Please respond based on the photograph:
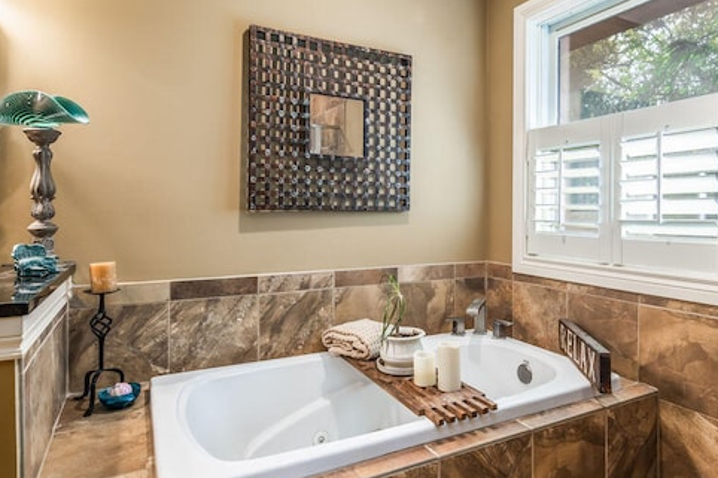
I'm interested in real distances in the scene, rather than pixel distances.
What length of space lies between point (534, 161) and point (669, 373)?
116 centimetres

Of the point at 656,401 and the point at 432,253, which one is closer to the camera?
the point at 656,401

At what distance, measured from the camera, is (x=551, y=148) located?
7.37ft

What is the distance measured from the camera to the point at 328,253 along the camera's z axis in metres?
2.30

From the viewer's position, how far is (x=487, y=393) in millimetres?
2241

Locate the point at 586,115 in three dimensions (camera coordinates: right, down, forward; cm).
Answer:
(111, -60, 221)

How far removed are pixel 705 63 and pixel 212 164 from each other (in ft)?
6.59

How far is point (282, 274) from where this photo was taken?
7.21 ft

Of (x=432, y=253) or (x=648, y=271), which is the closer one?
(x=648, y=271)

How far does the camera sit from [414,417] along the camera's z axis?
1649mm

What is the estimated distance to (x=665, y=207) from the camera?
67.9 inches

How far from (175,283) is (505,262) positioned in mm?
1670

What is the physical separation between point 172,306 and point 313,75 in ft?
3.87

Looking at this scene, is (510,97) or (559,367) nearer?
(559,367)

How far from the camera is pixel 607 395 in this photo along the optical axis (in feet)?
5.54

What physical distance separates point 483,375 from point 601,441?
76cm

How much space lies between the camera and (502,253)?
2.60 m

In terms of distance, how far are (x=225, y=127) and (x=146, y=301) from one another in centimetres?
79

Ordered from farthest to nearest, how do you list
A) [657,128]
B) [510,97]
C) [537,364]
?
[510,97], [537,364], [657,128]

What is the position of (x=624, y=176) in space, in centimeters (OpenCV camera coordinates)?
(111, -26, 188)

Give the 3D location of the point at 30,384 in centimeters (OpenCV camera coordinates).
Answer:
(-83, 37, 127)

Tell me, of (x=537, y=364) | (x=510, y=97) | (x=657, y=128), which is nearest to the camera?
(x=657, y=128)

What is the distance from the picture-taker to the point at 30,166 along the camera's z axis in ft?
5.95
